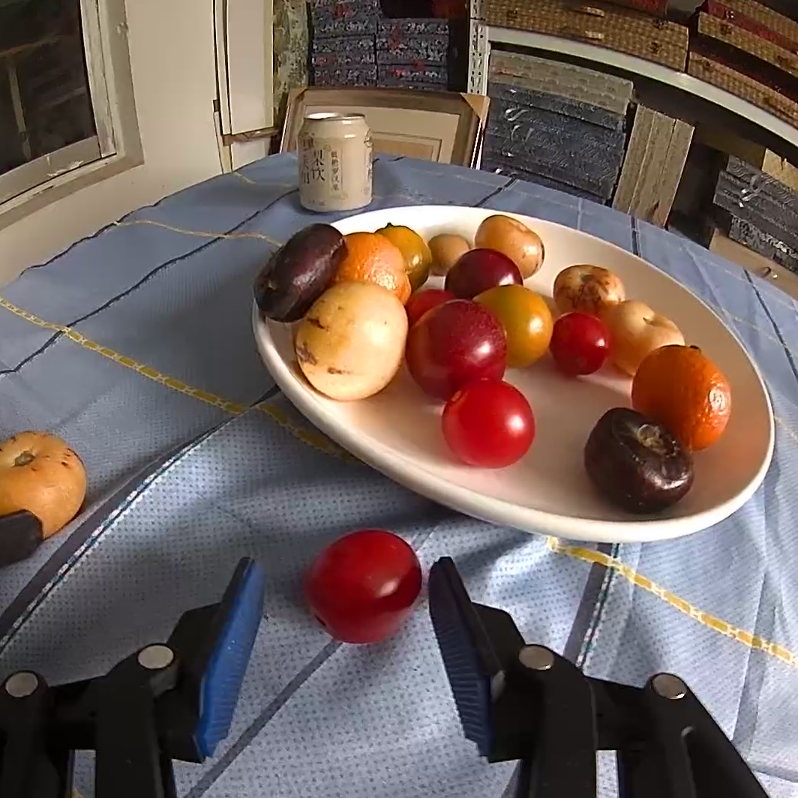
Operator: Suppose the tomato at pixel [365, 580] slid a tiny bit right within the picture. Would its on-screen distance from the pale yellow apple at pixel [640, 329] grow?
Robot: no
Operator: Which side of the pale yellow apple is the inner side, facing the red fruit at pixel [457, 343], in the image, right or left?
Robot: left
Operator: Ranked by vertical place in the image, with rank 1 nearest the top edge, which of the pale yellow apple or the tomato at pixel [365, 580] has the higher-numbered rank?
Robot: the tomato
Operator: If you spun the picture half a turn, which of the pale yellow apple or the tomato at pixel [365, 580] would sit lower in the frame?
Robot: the pale yellow apple
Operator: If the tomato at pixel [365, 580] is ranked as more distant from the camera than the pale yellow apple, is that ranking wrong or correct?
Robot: wrong
